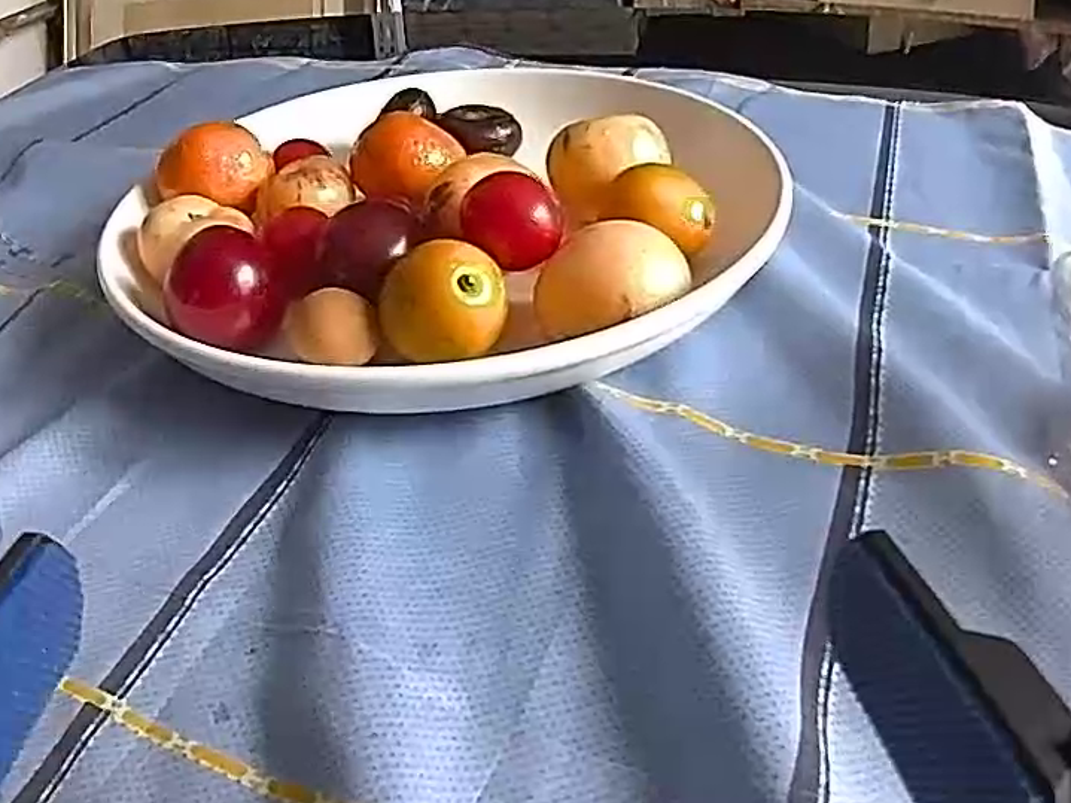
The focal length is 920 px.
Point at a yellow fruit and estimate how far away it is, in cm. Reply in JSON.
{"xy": [609, 271], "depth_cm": 26.0}
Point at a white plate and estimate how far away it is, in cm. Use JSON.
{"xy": [717, 143], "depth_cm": 36.2}
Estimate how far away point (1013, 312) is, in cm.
27.9
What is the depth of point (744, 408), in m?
0.26
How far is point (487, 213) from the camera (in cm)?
28.0
